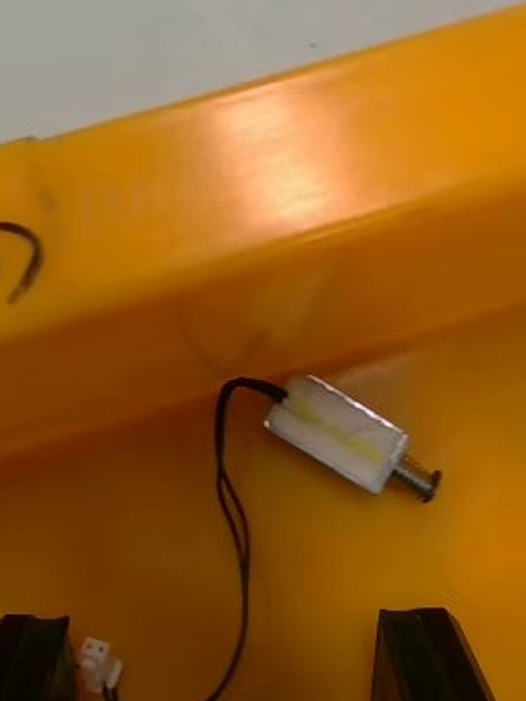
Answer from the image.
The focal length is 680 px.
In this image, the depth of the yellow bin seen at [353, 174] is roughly 6 centimetres.
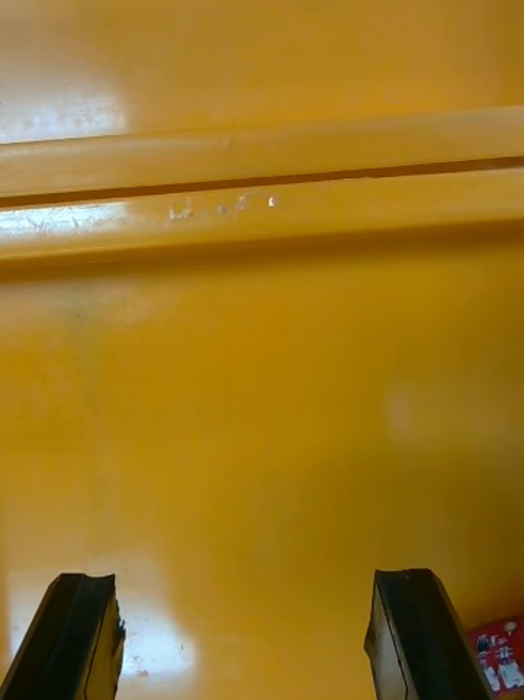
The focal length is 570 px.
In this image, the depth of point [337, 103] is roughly 22 centimetres.
